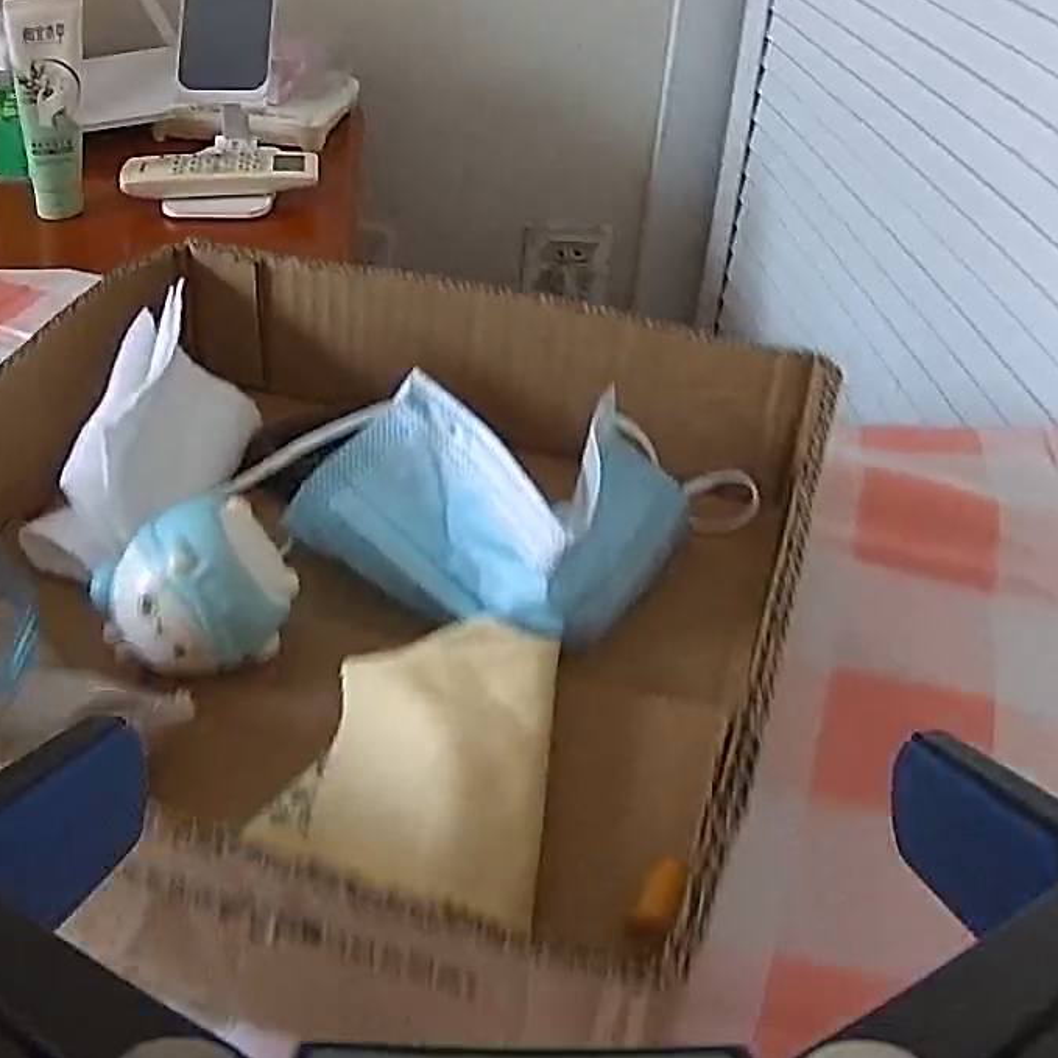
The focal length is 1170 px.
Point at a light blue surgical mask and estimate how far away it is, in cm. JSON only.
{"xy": [419, 502], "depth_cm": 34.7}
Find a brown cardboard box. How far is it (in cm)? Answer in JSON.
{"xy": [229, 932], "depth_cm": 21.7}
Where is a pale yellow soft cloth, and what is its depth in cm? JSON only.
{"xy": [427, 784], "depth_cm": 27.4}
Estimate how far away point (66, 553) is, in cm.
34.2
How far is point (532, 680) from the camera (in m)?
0.30
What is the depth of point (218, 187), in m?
0.76
